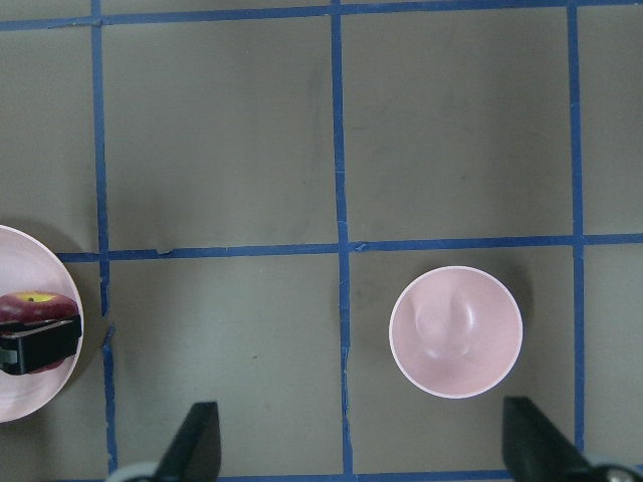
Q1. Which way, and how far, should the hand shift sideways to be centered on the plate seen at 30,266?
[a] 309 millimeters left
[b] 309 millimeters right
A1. [a]

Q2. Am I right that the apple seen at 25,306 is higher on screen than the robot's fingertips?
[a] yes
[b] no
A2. [a]

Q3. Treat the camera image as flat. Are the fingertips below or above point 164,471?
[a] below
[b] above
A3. [b]

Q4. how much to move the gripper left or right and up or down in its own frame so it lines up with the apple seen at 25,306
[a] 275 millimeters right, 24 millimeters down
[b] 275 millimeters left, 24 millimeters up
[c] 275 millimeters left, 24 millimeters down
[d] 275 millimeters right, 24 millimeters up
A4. [c]

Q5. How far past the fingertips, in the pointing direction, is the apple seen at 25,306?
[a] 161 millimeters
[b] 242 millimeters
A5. [b]

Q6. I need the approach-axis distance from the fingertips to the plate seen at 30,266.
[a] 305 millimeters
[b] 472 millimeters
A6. [a]

